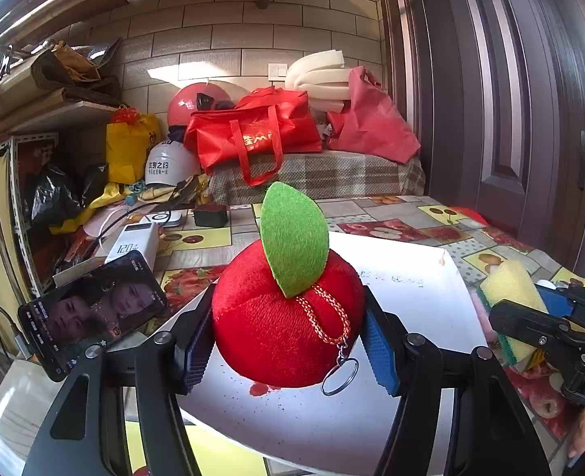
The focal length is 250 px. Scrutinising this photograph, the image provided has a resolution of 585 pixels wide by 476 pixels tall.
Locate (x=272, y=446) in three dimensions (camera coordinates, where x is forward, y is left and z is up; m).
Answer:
(0.122, 0.012, -0.137)

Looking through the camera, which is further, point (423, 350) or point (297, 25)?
point (297, 25)

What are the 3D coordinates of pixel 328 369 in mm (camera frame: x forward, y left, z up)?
(82, -13, -48)

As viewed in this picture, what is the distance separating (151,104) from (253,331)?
1144mm

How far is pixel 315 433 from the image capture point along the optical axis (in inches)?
5.22

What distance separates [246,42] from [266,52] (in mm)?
103

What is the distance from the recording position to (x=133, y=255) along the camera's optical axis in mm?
231

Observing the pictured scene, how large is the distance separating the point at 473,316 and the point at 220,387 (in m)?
0.23

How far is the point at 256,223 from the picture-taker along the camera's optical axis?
1.746ft

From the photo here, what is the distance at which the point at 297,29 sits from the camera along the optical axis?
0.85 meters

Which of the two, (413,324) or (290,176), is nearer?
(413,324)

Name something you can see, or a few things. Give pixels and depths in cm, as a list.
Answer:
- shallow white cardboard tray [425,301]: 26.8 cm
- fruit-patterned tablecloth [413,216]: 56.5 cm
- black smartphone [96,313]: 17.4 cm
- green felt leaf [294,240]: 8.9 cm

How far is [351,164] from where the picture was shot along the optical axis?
76.6 centimetres

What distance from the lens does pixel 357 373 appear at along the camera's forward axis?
18.1 centimetres

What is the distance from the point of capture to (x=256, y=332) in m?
0.08

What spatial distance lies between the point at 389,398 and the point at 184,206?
76.0 centimetres

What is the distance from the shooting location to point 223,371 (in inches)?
7.14

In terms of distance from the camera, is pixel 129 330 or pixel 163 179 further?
pixel 163 179
